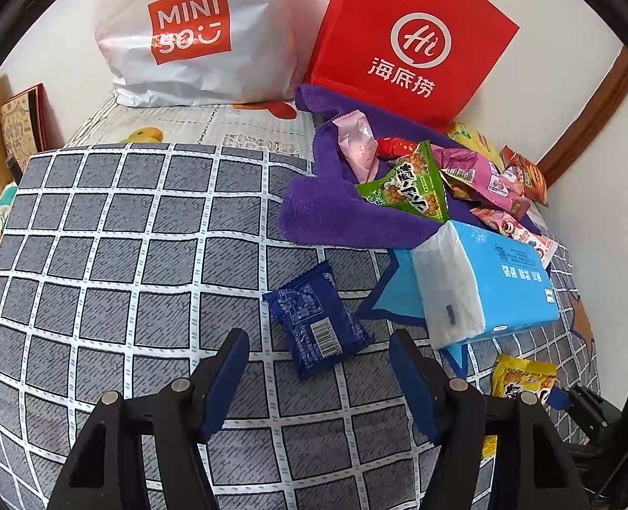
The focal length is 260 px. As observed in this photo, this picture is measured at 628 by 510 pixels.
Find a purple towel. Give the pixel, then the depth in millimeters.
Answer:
(323,208), 172 millimeters

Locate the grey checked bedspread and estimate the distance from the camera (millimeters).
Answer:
(111, 268), 136 millimeters

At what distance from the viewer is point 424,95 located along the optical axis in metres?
0.298

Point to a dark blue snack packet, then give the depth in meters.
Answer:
[317,325], 0.147 meters

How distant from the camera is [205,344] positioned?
13.3cm

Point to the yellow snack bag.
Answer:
[523, 380]

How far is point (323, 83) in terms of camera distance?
0.956 ft

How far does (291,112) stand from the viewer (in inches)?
11.91

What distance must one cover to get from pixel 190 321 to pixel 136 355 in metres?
0.041

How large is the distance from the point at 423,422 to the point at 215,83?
34.5 centimetres

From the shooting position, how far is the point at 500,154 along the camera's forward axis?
19.92 inches

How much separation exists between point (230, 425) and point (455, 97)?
1.476 feet

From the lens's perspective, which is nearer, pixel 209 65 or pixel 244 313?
pixel 244 313

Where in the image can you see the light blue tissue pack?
[485,285]

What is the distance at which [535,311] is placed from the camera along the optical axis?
0.514ft

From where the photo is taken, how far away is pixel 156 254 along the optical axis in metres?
0.152

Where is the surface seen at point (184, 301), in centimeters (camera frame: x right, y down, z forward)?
(-7.8, 2.7, 14.2)

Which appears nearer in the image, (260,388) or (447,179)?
(260,388)

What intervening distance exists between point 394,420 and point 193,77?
14.73 inches

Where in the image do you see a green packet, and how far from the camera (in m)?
(408, 185), 0.202 m

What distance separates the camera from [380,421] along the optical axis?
0.446 feet

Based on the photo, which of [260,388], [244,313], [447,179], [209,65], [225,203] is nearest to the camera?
[260,388]

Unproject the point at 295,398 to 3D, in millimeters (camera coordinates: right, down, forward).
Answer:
(-11, 82, 133)
